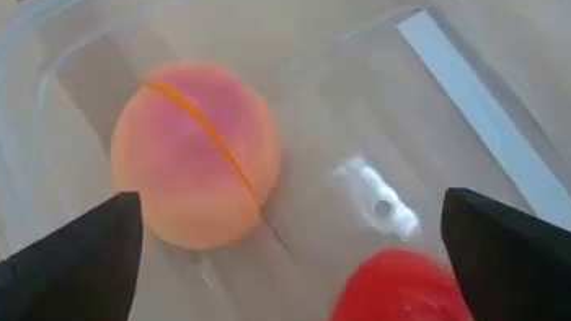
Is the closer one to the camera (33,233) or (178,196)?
(33,233)

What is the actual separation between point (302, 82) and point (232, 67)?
27 mm

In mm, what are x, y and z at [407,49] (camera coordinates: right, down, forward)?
(43, -40, 191)

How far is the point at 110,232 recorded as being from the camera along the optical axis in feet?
0.281

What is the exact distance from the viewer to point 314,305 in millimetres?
176

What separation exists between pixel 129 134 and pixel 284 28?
0.080 metres

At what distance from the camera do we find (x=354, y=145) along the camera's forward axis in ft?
0.608

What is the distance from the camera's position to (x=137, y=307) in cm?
18.1

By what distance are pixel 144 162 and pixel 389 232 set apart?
0.273 feet

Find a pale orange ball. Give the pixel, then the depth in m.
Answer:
[194,155], 0.142 m

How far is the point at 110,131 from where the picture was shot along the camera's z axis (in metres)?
0.195

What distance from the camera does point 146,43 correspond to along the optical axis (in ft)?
0.660

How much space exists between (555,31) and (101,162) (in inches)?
6.60

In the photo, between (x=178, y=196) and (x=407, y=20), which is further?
(x=407, y=20)

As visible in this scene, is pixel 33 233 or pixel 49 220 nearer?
pixel 33 233

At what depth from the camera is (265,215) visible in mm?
183

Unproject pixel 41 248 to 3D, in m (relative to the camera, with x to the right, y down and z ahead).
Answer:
(-0.036, 0.013, 0.077)

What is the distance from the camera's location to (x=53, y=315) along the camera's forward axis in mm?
68
